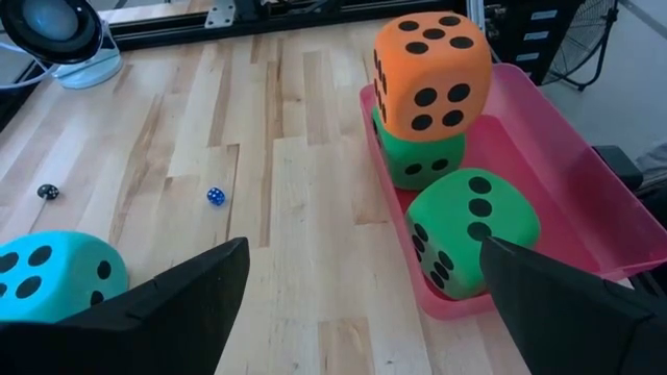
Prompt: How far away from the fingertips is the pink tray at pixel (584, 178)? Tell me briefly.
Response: 0.296 m away.

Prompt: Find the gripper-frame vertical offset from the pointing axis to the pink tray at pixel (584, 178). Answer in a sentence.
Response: Shift 0.039 m down.

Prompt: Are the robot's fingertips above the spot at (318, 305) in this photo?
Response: Yes.

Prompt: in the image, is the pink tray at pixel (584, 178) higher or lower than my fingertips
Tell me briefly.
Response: In the image, the pink tray at pixel (584, 178) appears higher than the fingertips.

